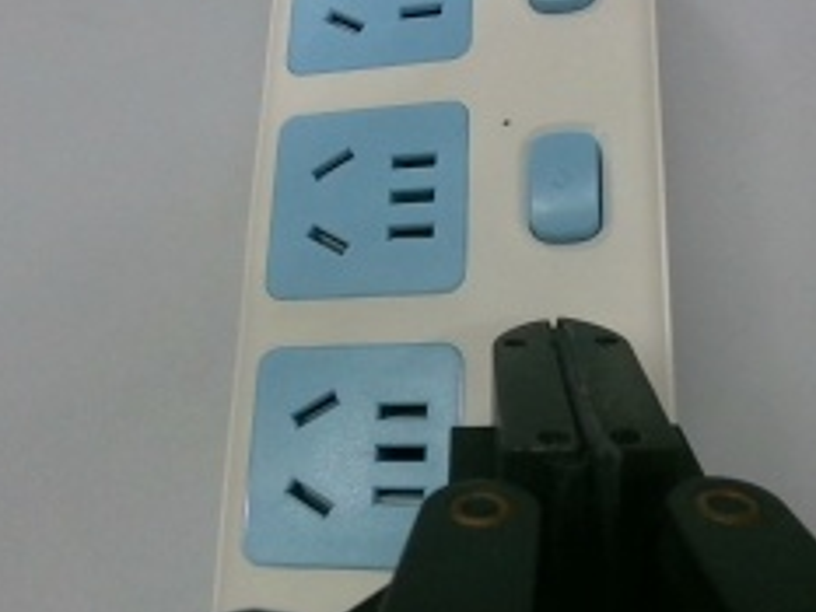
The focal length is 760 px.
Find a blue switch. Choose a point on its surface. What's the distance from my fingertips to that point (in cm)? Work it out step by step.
Where the fingertips would meet: at (558, 383), depth ≈ 11.4 cm
Blue switch: at (562, 180), depth ≈ 12.0 cm
Forward = object depth - fingertip depth = 12.0 - 11.4 = 0.6 cm
Right of the fingertips ≈ 0.1 cm
Down from the fingertips ≈ -3.1 cm
Distance = sqrt(forward^2 + right^2 + down^2) = sqrt(0.6^2 + 0.1^2 + (-3.1)^2) = 3.2 cm
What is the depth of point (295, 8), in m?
0.140
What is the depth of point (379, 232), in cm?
12.4
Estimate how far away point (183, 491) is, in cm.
15.2
